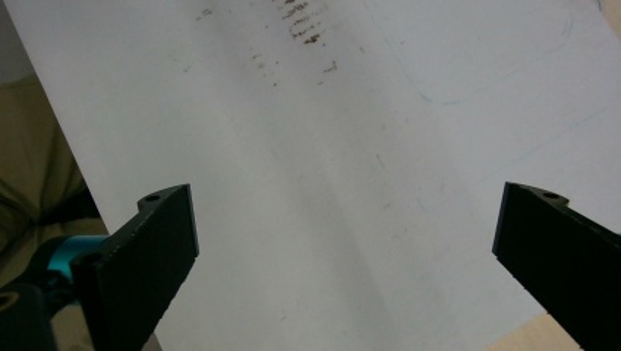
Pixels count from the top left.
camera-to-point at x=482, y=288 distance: 275 millimetres
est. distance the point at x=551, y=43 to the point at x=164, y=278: 385 millimetres
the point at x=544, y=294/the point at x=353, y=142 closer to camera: the point at x=544, y=294
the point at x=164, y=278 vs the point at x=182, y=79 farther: the point at x=182, y=79
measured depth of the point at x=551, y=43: 306 millimetres
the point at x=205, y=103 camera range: 290 millimetres
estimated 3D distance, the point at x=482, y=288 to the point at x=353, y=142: 170 millimetres
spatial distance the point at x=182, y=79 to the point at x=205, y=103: 32 millimetres
